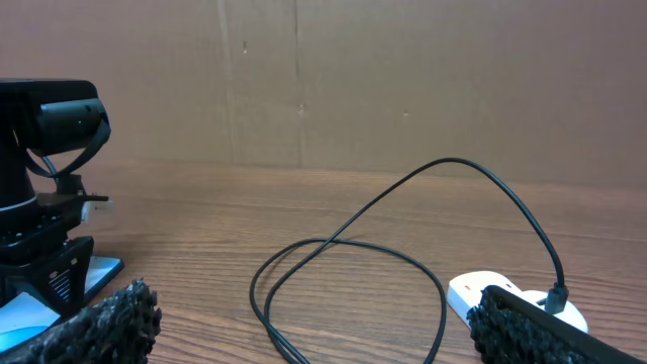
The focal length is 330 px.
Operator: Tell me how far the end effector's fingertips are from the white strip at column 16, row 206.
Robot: It measures 0.31m.
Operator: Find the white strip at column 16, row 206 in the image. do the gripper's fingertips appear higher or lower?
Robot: The gripper's fingertips are lower in the image.
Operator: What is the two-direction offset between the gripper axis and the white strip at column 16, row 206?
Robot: You'd move 0.26m left and 0.06m down.
